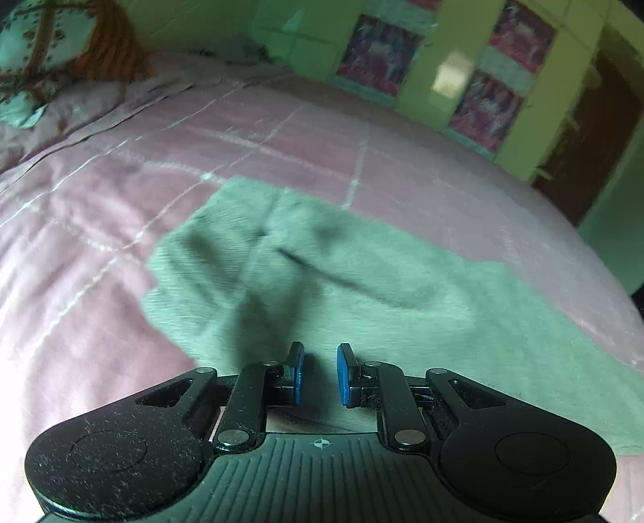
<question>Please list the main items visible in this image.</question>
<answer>Black gripper, green fabric item, pink bedsheet, patterned cushion, green wall</answer>
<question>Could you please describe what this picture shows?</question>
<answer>A black two-jaw gripper is positioned before a pale green piece of fabric lying on a bed with a pink sheet, with a green wall in the background.</answer>
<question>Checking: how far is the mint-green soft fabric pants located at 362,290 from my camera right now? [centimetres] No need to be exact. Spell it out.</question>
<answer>Twenty-one centimetres.</answer>
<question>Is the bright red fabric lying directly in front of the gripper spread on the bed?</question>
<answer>The fabric is on the bed, but it is pale green, not red.</answer>
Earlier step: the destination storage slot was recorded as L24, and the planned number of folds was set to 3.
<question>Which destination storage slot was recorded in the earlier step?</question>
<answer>Slot L24</answer>
